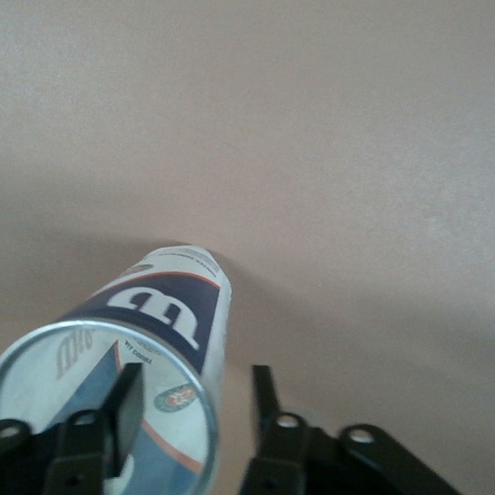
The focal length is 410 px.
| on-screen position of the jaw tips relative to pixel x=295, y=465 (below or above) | above |
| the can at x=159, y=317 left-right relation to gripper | left |
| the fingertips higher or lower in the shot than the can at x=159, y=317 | lower |
